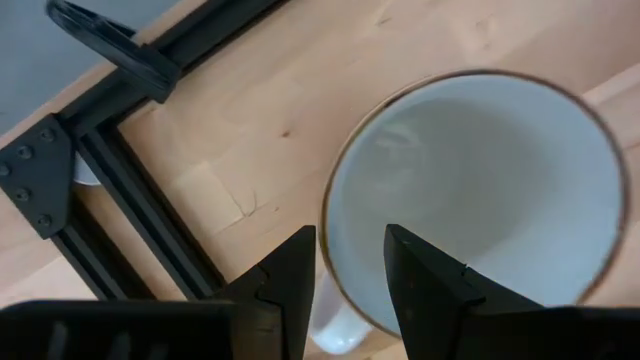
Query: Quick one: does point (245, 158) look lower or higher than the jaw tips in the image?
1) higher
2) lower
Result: 1)
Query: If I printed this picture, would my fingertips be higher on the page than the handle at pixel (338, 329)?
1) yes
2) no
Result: 1)
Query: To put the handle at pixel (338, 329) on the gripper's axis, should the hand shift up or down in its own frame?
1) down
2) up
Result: 1)
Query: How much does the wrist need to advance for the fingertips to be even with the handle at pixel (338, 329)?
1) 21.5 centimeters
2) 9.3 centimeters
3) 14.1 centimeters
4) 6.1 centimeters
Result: 2)
